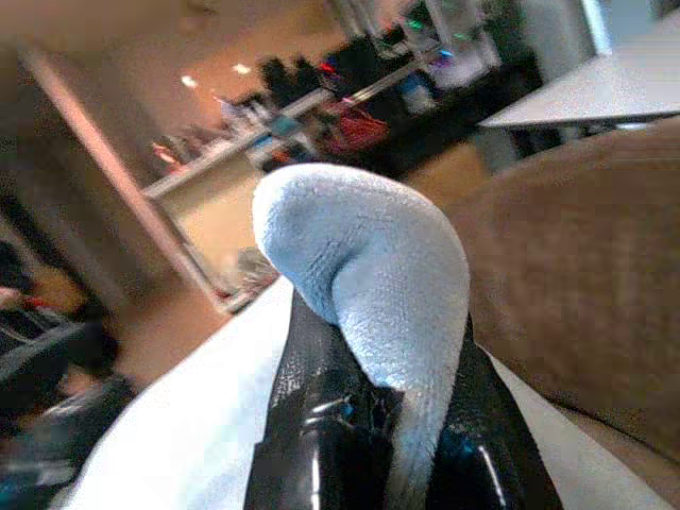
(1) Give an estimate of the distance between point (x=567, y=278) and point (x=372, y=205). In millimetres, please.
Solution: 599 millimetres
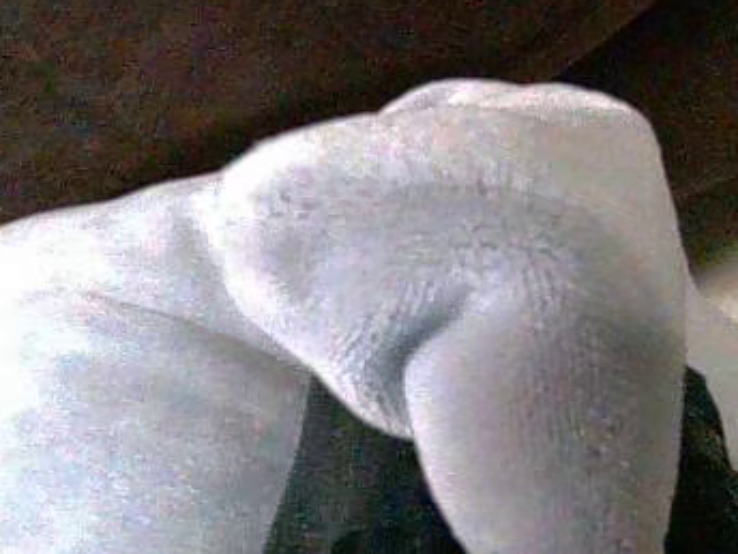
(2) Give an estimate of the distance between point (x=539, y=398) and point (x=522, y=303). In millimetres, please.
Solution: 6 millimetres
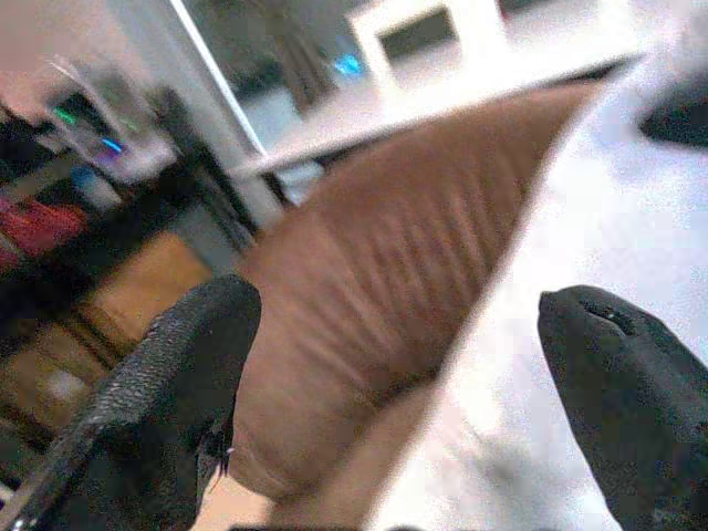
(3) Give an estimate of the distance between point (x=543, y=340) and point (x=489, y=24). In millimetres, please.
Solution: 1360 millimetres
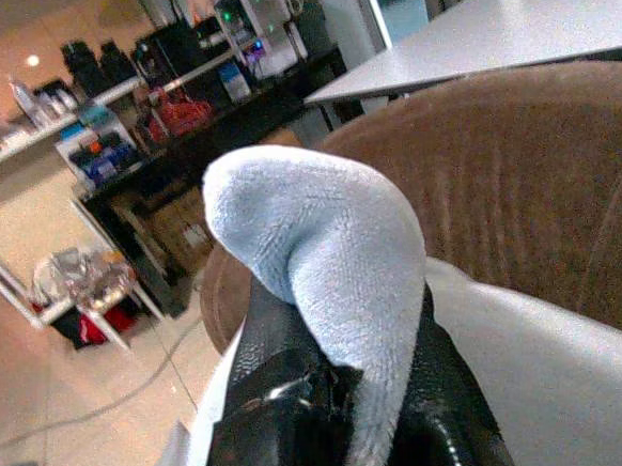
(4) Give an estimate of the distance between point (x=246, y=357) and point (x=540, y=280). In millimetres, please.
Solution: 547 millimetres
